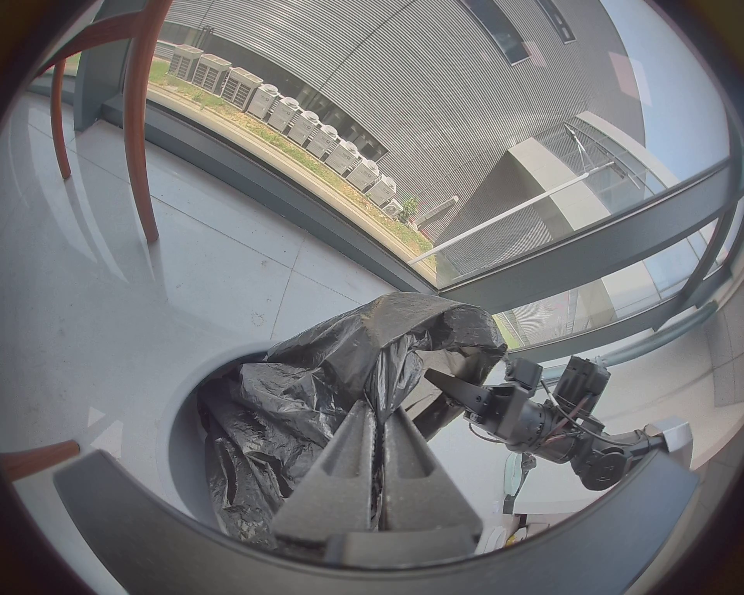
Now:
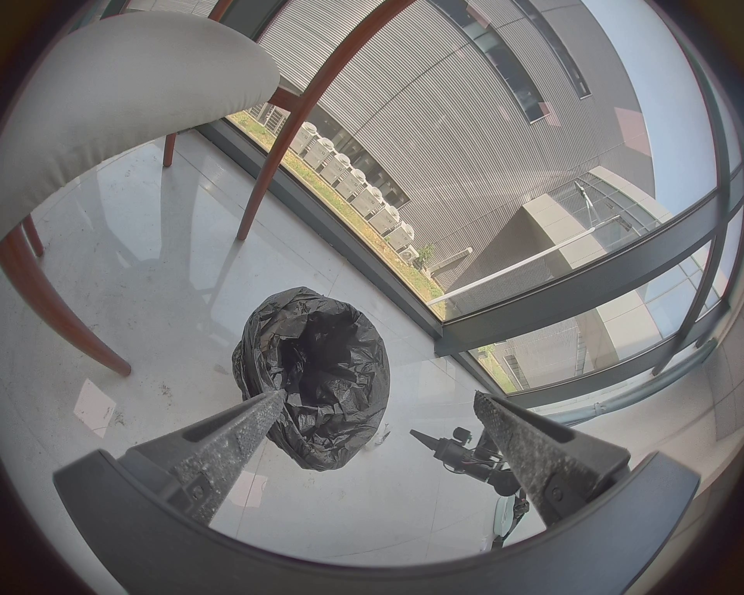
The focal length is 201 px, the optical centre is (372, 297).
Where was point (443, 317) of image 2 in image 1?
[438, 282]
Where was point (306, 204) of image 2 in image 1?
[239, 168]
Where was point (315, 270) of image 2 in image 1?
[262, 256]
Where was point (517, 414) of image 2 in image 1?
on the gripper
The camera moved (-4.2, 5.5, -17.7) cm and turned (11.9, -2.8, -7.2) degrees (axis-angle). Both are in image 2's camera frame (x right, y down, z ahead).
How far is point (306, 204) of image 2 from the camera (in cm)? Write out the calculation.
Match in image 1: (239, 168)
Lens distortion: too large to triangulate
Estimated depth ~ 63.8 cm
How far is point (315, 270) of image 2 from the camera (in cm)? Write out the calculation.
Match in image 1: (262, 256)
Lens distortion: too large to triangulate
Estimated depth ~ 63.7 cm
